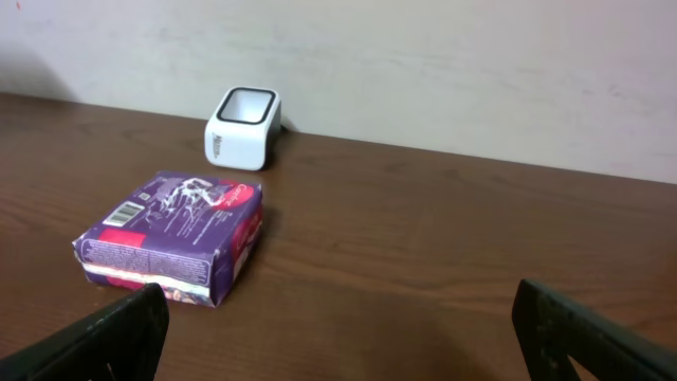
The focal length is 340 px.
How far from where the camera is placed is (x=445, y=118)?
21.74 inches

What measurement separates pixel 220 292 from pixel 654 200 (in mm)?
584

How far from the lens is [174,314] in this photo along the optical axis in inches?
10.84

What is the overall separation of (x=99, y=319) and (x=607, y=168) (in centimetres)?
68.2

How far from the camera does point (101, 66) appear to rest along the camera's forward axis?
619mm

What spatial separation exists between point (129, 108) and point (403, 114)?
0.515 metres

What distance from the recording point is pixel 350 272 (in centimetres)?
32.7

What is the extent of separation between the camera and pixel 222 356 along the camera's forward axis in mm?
249

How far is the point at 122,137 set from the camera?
551 millimetres

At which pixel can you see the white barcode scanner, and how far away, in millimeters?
(243,129), 457 millimeters

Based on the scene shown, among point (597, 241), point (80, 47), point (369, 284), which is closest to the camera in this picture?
point (369, 284)

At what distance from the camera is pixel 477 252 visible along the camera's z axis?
14.25 inches

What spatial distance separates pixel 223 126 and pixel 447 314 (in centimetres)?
35.4

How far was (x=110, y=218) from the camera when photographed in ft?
0.927

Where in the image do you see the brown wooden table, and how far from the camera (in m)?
(444,243), 0.371 m

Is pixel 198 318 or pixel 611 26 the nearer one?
pixel 198 318

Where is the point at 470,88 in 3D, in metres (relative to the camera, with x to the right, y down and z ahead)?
(0.206, -0.154, 0.522)

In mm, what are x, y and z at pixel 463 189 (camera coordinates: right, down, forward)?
(177, 1, 473)

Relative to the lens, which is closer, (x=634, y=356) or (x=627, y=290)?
(x=634, y=356)
